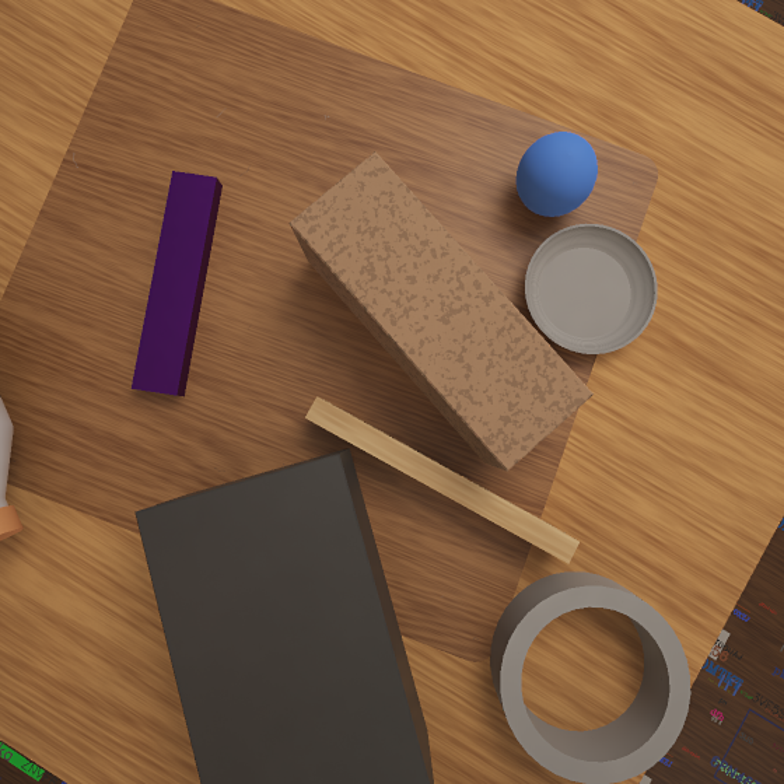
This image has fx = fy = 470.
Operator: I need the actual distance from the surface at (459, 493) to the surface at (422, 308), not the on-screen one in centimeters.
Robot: approx. 9.8 centimetres
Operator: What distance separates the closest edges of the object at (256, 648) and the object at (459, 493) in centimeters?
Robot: approx. 0.4 centimetres
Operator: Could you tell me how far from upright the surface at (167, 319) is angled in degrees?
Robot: approx. 90°
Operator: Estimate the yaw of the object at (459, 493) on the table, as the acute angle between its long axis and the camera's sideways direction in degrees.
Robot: approx. 29°
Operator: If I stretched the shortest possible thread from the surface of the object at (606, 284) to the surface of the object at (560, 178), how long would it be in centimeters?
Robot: approx. 0.7 centimetres
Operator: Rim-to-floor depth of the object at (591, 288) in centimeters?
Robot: approx. 0.9 centimetres
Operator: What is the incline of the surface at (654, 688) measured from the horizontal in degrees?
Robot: approx. 90°
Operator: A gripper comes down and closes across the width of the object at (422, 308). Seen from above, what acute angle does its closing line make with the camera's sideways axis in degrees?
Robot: approx. 45°
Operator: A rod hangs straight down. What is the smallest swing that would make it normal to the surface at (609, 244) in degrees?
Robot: approx. 38°
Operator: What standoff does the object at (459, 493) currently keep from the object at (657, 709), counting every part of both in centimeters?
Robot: approx. 1.2 centimetres
